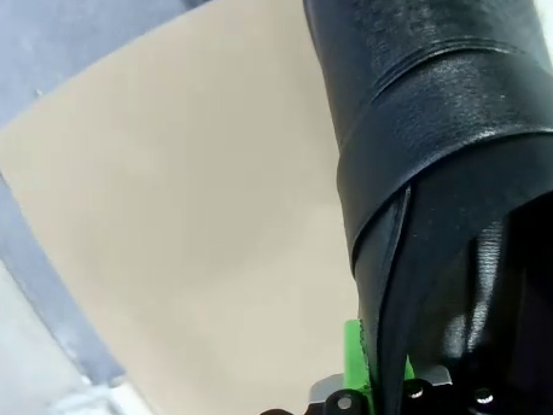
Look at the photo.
Estimate how far the surface at (92,132) lies from the surface at (77,393) in the physical scene. A rough figure will do. Answer: about 166 cm
How far away from the viewer does the surface at (115,3) sit? A rough figure will do. Answer: about 111 cm
Please estimate how far the surface at (115,3) lies from the surface at (237,203). A rough figure will do. Answer: about 103 cm
Which object has the greater depth, the surface at (190,319) or the surface at (77,393)? Answer: the surface at (77,393)
distance camera the surface at (237,203)
A rough figure will do. Answer: about 39 cm
Let me know the depth of the surface at (57,183). A rough figure will do. Answer: about 38 cm
Depth reading at the surface at (290,162)? A rough figure will do. Answer: about 38 cm
How far does the camera sit from the surface at (92,132)? A rough figure will do. Answer: about 36 cm
